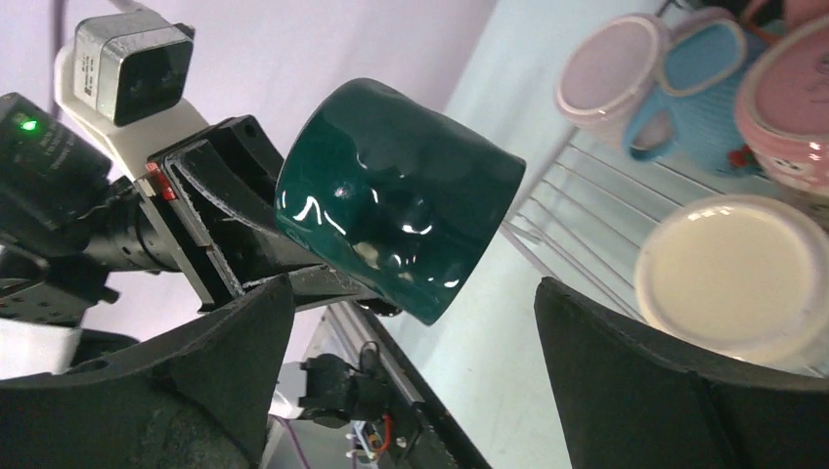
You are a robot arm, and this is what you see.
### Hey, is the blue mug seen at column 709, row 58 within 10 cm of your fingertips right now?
no

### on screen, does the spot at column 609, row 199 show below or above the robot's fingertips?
above

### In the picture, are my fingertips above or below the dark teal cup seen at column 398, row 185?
below

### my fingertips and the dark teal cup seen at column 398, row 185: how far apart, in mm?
37

